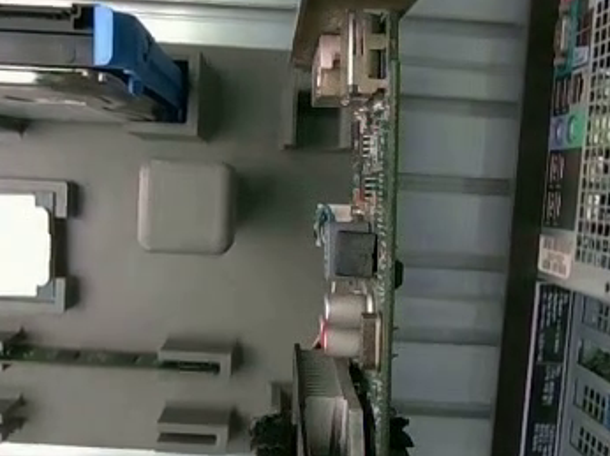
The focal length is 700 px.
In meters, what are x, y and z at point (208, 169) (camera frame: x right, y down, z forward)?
(-0.029, -0.018, 0.212)

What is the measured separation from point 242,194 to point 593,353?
7.26 inches

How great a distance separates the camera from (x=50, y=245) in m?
0.335

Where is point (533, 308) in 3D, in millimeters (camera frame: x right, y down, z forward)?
(114, 41, 347)

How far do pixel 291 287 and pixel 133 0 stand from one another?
166 mm

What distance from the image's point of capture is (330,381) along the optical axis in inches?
5.42

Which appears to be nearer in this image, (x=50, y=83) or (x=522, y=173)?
(x=50, y=83)

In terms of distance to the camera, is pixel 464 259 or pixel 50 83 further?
pixel 464 259

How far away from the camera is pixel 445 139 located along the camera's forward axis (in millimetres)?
356

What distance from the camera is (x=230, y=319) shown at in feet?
1.164

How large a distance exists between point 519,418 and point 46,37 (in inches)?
11.11

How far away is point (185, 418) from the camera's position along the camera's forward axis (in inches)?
13.44

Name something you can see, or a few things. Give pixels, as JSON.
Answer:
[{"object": "gpu", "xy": [367, 215]}]

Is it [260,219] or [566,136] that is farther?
[260,219]

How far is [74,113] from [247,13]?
0.106m

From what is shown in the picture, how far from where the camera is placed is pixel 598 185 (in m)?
0.290

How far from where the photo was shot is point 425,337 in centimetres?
36.3

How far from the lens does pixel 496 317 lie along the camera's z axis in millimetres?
362
